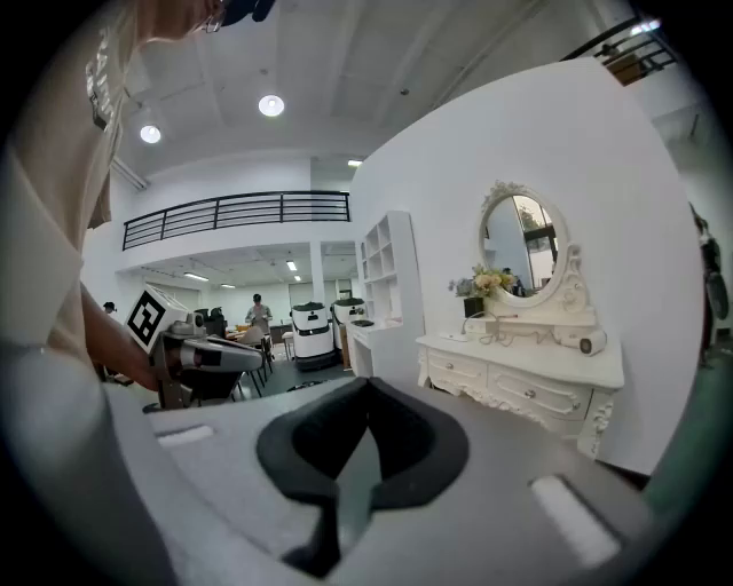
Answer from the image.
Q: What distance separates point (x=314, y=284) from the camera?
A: 3492 mm from the camera.
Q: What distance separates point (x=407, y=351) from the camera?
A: 1664 mm from the camera.
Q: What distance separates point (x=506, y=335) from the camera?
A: 771 mm from the camera.
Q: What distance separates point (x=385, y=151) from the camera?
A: 2069 mm from the camera.
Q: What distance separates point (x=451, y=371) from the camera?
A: 802 mm from the camera.
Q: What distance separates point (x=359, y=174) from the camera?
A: 3110 mm from the camera.
